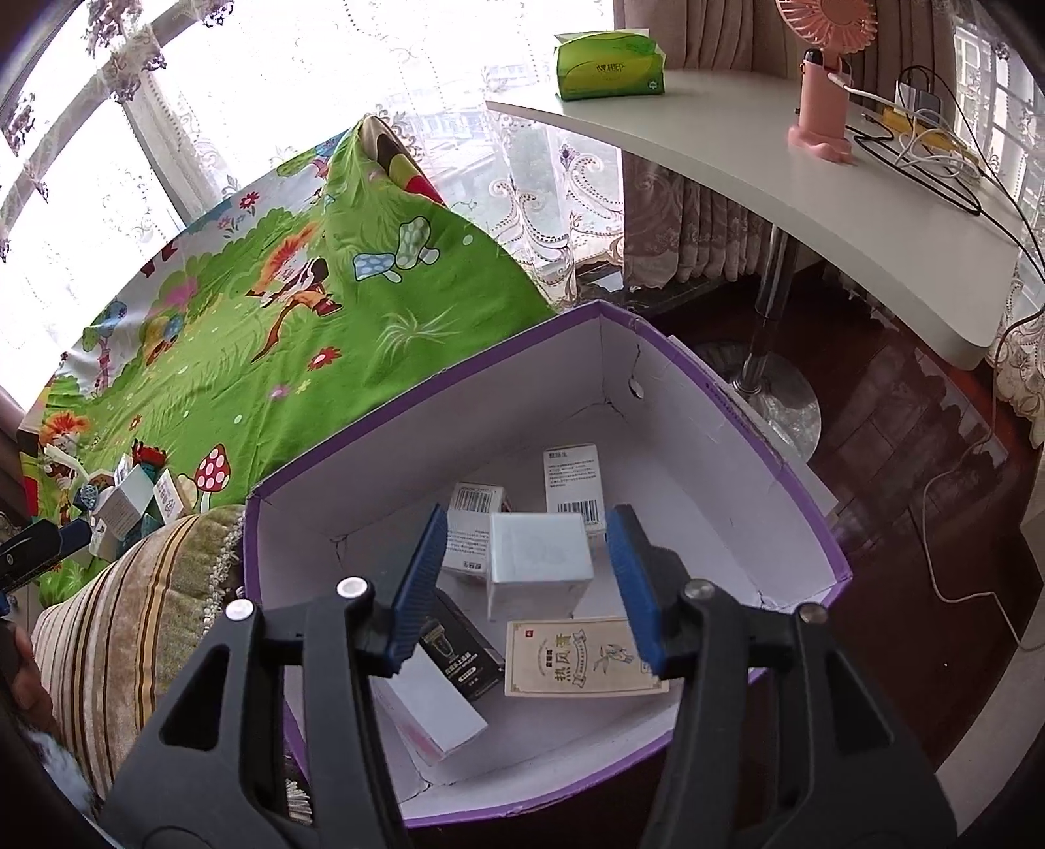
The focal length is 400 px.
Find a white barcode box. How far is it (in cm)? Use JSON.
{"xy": [571, 475], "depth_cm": 28.3}
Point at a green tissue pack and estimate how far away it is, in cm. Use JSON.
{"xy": [589, 75], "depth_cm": 34.9}
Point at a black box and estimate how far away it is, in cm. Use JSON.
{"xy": [451, 640], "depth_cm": 22.8}
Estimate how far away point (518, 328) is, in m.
0.288
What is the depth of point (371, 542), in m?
0.317
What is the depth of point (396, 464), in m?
0.293
